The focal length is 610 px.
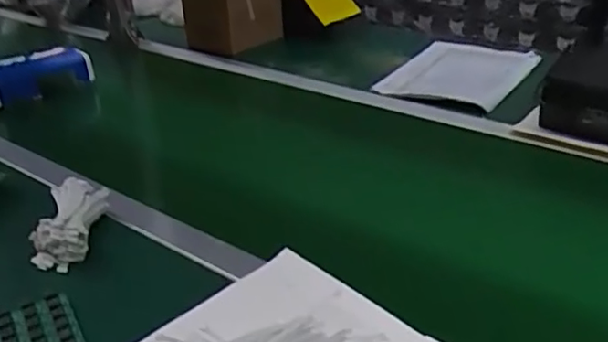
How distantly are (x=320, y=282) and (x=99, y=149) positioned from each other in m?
0.542

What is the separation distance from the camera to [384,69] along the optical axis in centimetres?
105.4

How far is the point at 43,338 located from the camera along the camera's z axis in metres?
0.517

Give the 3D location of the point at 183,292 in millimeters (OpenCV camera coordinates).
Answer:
(-119, 119, 603)

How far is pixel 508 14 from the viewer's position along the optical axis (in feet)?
7.087

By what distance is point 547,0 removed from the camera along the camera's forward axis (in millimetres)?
2118

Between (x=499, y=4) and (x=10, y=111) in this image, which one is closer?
(x=10, y=111)

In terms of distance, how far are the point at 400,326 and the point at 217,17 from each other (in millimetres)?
769

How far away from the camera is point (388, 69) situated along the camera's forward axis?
3.489 ft

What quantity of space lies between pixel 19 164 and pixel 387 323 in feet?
1.899

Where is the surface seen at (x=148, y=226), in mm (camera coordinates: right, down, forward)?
(-172, 61, 676)

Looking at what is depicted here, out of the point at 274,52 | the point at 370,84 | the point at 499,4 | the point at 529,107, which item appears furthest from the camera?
the point at 499,4

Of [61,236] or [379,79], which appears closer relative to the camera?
[61,236]

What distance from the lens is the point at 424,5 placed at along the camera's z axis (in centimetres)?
225.8

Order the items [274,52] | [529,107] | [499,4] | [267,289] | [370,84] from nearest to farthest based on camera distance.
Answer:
[267,289] < [529,107] < [370,84] < [274,52] < [499,4]

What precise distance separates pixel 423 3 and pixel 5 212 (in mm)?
1850

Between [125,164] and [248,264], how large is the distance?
1.381 feet

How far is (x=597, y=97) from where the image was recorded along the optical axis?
79.5 centimetres

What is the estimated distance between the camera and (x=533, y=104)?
897 millimetres

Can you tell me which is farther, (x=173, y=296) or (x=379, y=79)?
(x=379, y=79)

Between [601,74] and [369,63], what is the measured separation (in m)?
0.372

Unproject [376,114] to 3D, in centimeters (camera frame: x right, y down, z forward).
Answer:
(11.0, -8.5, 92.9)

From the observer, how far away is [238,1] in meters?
1.108
